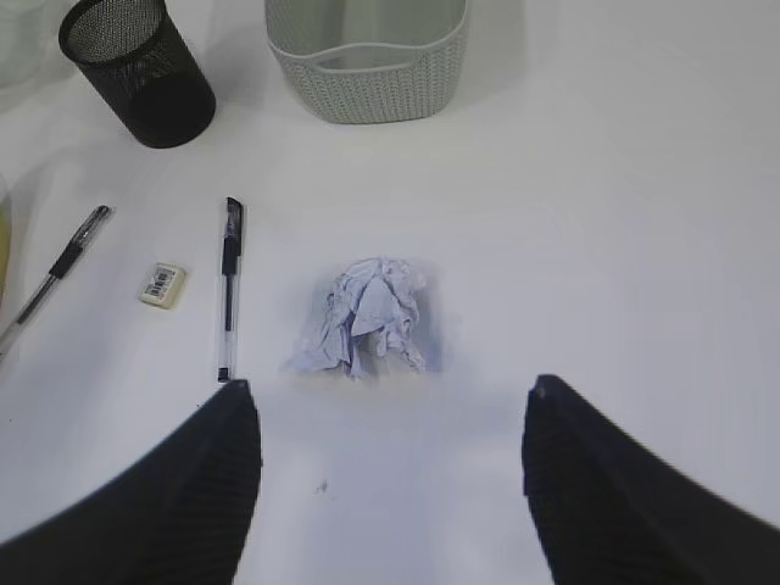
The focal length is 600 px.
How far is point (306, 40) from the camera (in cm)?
50.9
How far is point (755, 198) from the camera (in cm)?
42.9
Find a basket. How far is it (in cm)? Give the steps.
Position in the image: (367, 61)
Opposite edges: (279, 62), (461, 62)
Apparent size = 461 - 279 = 182 px
Physical size ~ 13.3 cm
Distance from the camera = focal length * physical size / apparent size = 600 * 13.3 / 182 = 43.8 cm
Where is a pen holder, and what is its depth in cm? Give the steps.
Position in the image: (152, 102)
Opposite edges: (103, 98), (179, 34)
Apparent size = sqrt((179 - 103)**2 + (98 - 34)**2) = 99 px
Physical size ~ 7.8 cm
Distance from the camera = focal length * physical size / apparent size = 600 * 7.8 / 99 = 47.3 cm
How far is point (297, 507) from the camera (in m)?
0.385
